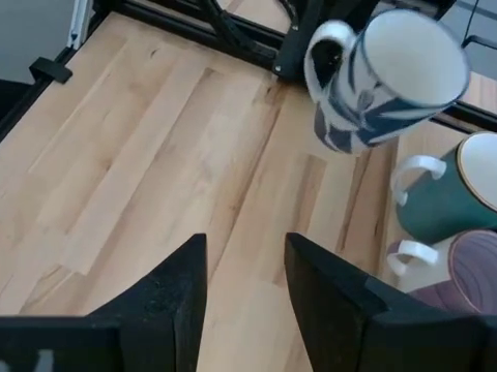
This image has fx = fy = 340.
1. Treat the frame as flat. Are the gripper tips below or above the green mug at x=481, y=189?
Below.
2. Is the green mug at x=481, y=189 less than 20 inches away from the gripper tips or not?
Yes.
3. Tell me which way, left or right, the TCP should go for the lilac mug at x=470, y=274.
right
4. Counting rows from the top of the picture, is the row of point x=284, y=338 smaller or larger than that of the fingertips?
Larger.
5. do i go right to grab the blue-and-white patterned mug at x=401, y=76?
Yes.
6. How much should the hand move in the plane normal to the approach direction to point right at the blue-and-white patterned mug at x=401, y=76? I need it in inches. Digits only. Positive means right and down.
(4.8, -1.8)
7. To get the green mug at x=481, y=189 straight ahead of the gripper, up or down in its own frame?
down
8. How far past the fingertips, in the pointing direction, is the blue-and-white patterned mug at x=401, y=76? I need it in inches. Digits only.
6.2
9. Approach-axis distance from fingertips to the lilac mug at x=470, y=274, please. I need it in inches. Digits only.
5.9
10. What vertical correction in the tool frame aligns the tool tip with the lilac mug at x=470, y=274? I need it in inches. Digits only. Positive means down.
4.7
